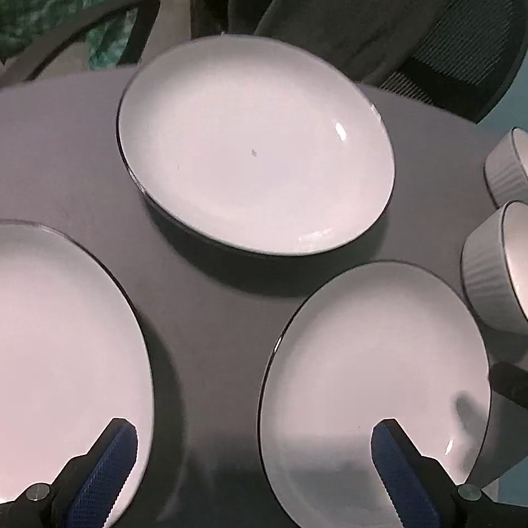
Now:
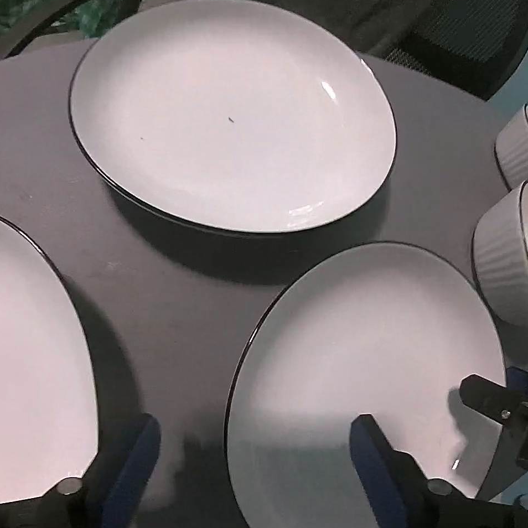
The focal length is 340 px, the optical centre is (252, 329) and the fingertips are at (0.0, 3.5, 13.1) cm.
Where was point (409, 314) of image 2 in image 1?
[406, 323]
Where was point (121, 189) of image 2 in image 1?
[163, 210]
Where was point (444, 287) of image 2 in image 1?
[437, 300]
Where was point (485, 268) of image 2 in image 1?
[473, 279]
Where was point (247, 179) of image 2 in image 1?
[267, 205]
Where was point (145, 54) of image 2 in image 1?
[180, 88]
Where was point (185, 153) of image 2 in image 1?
[214, 180]
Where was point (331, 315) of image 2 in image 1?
[340, 324]
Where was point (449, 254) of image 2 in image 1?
[441, 270]
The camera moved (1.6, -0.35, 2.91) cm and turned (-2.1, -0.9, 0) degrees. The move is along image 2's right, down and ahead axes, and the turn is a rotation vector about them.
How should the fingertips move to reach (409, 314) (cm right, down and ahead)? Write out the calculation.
Same point in image 1: (406, 323)
Lens distortion: too large to triangulate
Depth by eye ≈ 18.0 cm
Right of the camera ≈ 9.0 cm
Down from the camera ≈ -0.9 cm
Offset = (right, down, depth) - fingertips = (9.0, -0.9, 18.0) - (0.0, 3.5, 13.1) = (9.0, -4.4, 4.9) cm
Between the fingers? no
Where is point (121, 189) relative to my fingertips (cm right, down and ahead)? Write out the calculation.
Same point in image 1: (163, 210)
Lens distortion: too large to triangulate
Depth by eye ≈ 12.2 cm
Right of the camera ≈ -5.3 cm
Down from the camera ≈ -5.7 cm
Offset = (right, down, depth) - fingertips = (-5.3, -5.7, 12.2) - (0.0, 3.5, 13.1) = (-5.3, -9.2, -0.9) cm
Between the fingers? no
